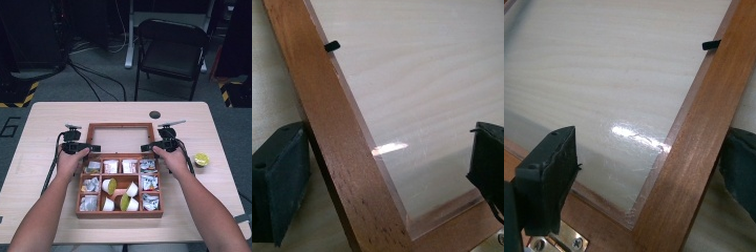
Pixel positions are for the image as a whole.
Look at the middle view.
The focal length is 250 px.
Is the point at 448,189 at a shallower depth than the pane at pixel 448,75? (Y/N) Y
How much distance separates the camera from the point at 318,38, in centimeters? 9.1
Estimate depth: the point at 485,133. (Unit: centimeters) 8.9
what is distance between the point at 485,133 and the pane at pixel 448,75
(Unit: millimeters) 102
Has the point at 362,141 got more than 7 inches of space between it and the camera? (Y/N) N
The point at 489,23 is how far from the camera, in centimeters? 23.0
